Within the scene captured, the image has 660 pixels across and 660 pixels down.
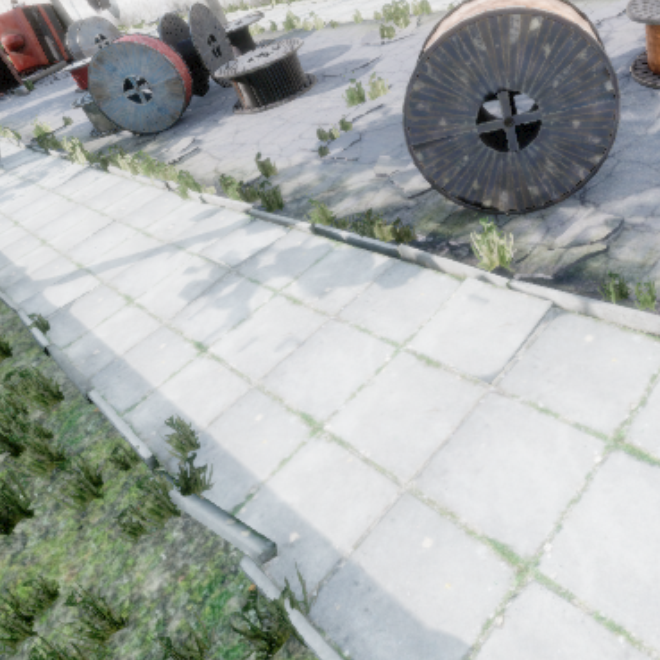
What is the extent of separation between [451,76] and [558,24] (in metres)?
1.04

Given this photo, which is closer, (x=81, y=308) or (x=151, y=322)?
(x=151, y=322)

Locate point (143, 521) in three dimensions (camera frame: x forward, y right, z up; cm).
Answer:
(452, -130, -136)

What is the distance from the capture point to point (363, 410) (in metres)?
4.69

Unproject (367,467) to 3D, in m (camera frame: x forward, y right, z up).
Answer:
(4.25, 0.30, -0.99)

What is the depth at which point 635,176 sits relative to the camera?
561 cm

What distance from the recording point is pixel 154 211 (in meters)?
9.99

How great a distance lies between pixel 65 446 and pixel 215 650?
293 cm

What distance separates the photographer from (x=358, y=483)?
418 centimetres

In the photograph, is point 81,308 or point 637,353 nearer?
point 637,353

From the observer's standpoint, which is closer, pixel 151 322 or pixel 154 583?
pixel 154 583

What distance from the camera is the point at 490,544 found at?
345 centimetres

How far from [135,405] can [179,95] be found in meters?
9.84

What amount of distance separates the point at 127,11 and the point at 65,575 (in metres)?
40.4

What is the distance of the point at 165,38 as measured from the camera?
14.4m

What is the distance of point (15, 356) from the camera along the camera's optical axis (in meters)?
7.73

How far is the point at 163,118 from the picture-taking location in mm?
13860

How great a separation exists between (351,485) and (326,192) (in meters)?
5.00

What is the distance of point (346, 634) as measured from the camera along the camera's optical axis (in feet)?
11.3

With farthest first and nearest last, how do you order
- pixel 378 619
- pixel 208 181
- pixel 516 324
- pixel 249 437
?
pixel 208 181 → pixel 249 437 → pixel 516 324 → pixel 378 619

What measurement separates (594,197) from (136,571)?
5.27 m

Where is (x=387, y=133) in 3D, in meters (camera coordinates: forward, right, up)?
(9.03, 0.96, 3.21)

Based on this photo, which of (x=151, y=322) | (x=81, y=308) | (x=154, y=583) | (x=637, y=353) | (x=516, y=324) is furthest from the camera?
(x=81, y=308)
